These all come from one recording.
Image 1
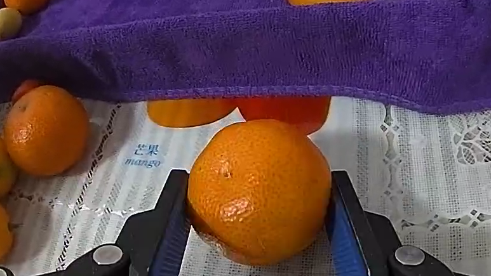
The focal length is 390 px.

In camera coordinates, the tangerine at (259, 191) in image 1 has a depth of 3.7 in.
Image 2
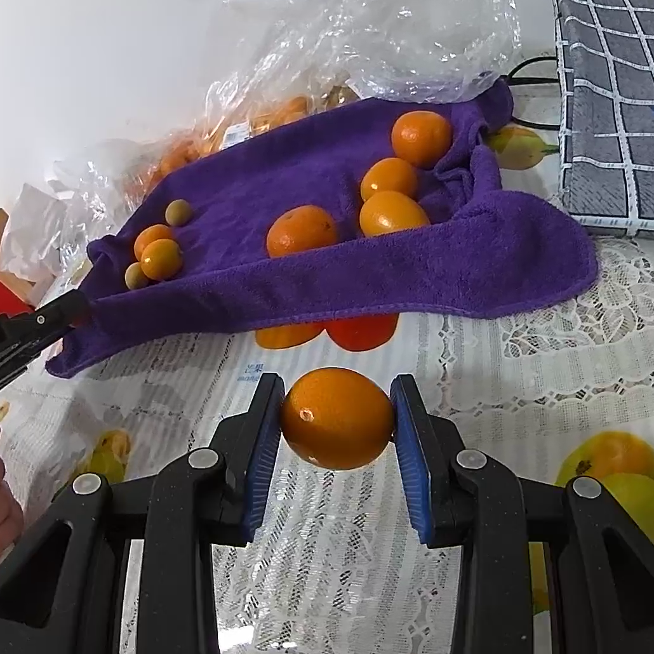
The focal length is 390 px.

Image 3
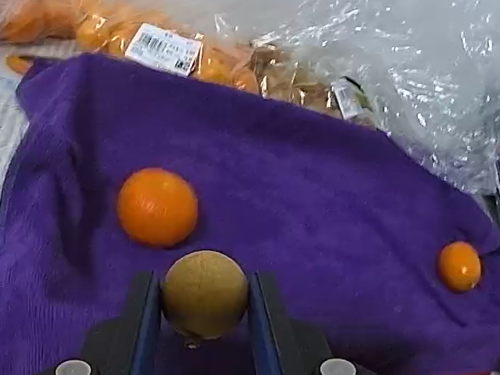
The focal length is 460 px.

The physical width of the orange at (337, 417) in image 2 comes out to 1.3 in.
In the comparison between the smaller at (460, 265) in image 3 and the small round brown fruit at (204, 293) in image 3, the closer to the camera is the small round brown fruit.
